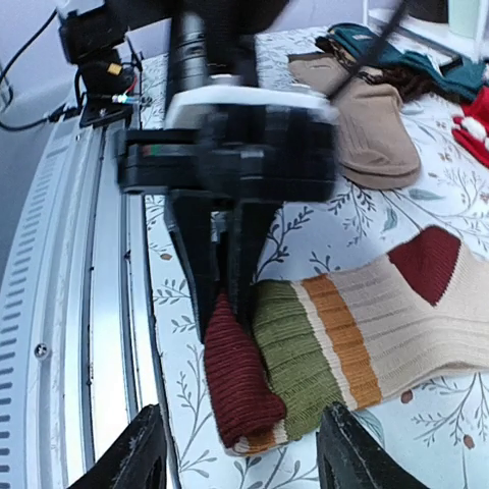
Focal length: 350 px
Q1. If an object at the centre and the brown sock @ 377,153 were listed from left to right, would the brown sock @ 377,153 be listed before or after the centre object?
A1. after

Q2. If this image were rotated 180 degrees, which side of the brown sock @ 377,153 would the gripper be on, left or right?
A2. right

Q3. Suppose a camera move to centre the floral cloth @ 484,430 is too small. Which side of centre will the floral cloth @ 484,430 still be on, right or left?
A3. right

Q4. If the frame stays fixed, which way must the picture move to put the floral cloth @ 484,430 in the centre, right or left?
A4. left

